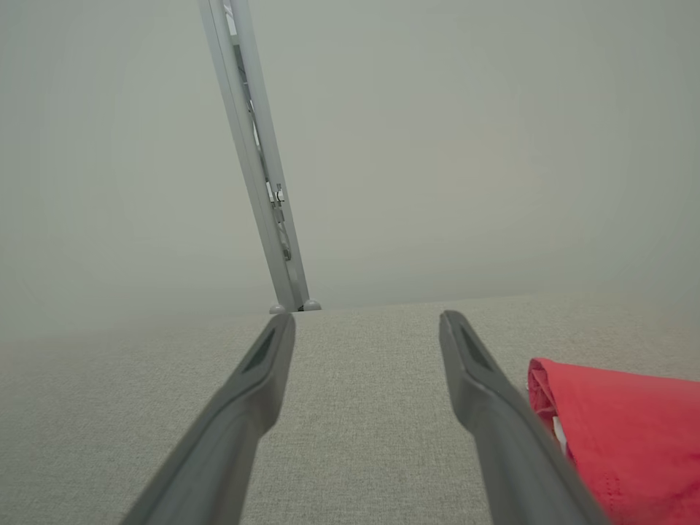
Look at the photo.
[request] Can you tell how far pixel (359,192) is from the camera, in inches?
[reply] It's roughly 29in from the lens.
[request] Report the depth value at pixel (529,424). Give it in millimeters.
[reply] The camera is 67mm from pixel (529,424).
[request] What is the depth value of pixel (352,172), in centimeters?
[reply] 72cm, roughly.
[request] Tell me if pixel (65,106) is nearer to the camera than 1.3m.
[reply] Yes
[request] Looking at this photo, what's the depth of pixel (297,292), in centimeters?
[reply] That's 84cm.
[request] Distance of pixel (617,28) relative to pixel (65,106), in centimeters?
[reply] About 101cm apart.
